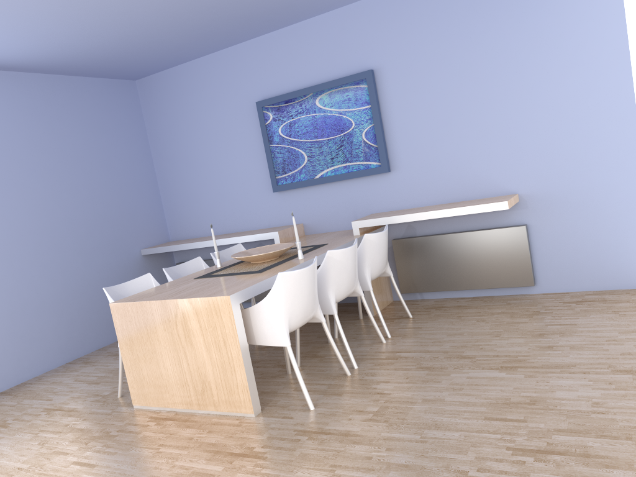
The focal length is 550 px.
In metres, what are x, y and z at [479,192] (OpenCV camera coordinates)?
(1.35, -0.39, 4.60)

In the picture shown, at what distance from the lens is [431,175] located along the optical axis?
4.77 metres

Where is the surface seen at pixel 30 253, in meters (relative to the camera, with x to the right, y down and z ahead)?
(-2.57, 0.14, 4.93)

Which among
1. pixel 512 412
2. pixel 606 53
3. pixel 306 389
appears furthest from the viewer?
pixel 606 53

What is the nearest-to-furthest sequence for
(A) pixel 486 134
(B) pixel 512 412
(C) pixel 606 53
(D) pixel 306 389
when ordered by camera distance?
1. (B) pixel 512 412
2. (D) pixel 306 389
3. (C) pixel 606 53
4. (A) pixel 486 134

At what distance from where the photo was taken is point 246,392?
313 centimetres

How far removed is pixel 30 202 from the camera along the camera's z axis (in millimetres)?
4979

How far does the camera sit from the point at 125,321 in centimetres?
352

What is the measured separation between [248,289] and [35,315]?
274 cm

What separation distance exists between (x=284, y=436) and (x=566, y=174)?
2.95m

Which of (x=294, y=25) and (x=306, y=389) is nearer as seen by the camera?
(x=306, y=389)

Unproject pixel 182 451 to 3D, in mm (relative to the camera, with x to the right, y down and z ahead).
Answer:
(-709, 1115, 2879)

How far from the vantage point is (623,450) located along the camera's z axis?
2175 mm

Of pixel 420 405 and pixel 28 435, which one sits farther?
pixel 28 435

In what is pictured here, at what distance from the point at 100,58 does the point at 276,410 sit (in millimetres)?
3688

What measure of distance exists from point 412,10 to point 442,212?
173cm

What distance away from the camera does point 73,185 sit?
5.38 meters

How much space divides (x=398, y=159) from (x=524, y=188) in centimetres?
110

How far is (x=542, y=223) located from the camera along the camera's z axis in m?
4.41

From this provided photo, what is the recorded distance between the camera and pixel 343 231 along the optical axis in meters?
5.22

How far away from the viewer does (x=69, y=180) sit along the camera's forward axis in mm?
5344

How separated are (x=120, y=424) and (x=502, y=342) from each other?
2.48m

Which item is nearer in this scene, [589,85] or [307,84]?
[589,85]
